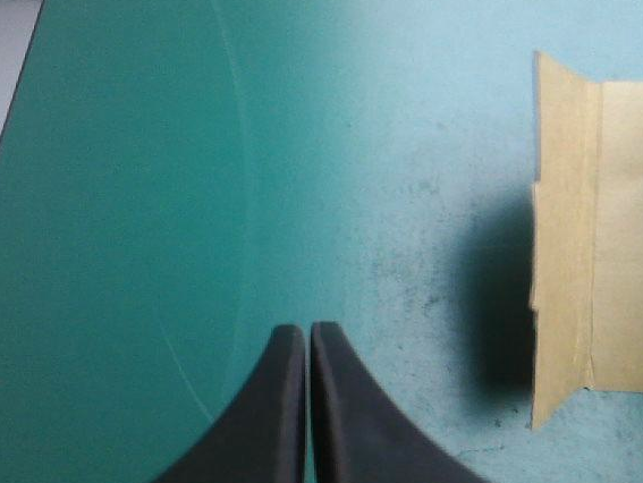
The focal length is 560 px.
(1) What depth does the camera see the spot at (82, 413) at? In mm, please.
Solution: It's about 320 mm away.
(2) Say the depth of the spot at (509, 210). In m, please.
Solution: It's 0.362 m away.
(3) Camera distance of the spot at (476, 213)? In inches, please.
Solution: Depth: 14.2 in.
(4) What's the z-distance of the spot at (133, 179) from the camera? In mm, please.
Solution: The camera is 360 mm from the spot at (133, 179).
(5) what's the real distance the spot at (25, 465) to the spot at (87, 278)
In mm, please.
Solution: 107 mm
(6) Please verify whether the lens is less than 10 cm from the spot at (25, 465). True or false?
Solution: false
